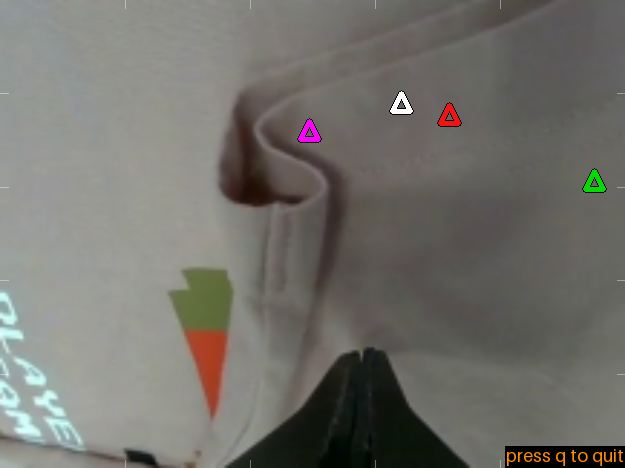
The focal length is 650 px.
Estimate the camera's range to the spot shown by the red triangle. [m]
0.126
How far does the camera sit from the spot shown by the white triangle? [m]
0.130
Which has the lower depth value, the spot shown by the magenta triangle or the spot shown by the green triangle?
spot shown by the green triangle
